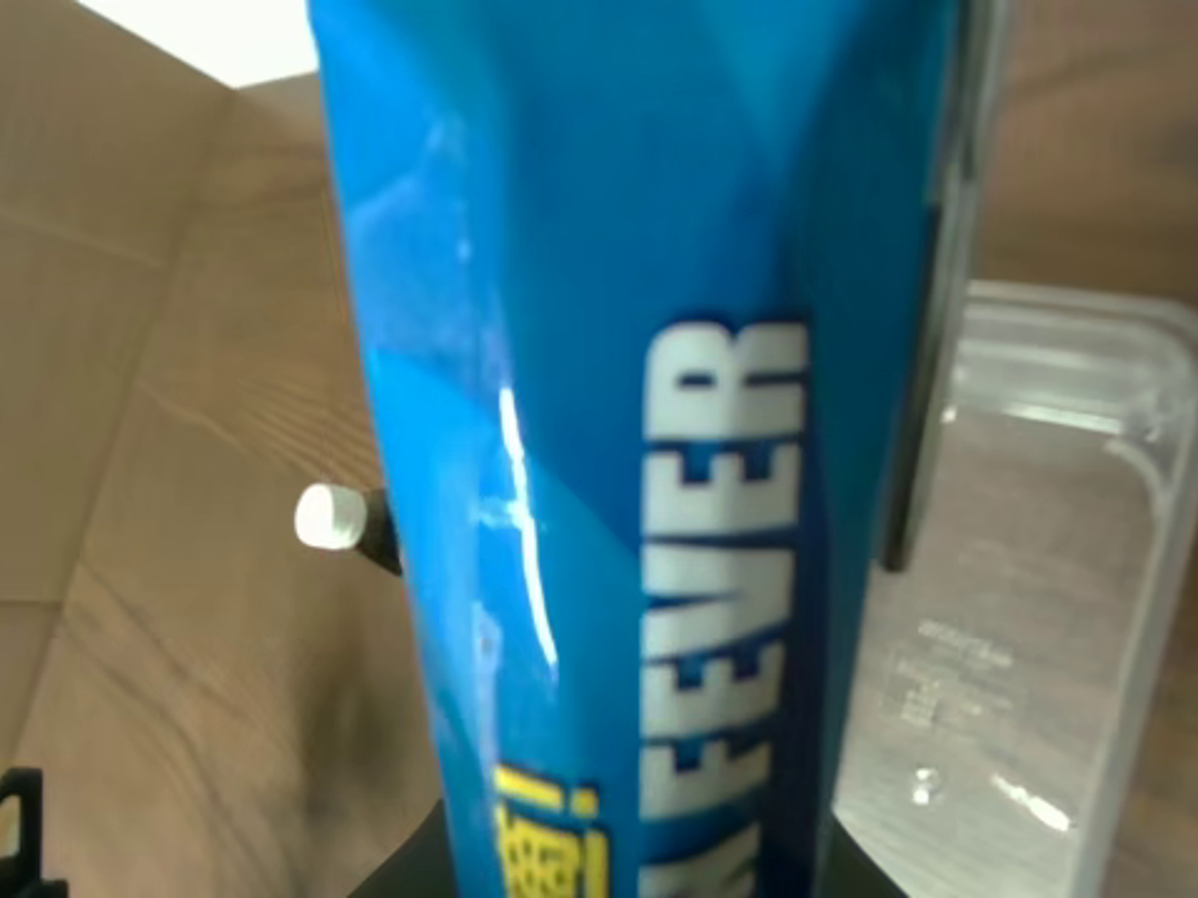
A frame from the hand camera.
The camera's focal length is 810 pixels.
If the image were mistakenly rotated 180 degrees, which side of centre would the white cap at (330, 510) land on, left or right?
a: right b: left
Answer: a
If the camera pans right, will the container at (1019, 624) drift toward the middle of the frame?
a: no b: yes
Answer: b
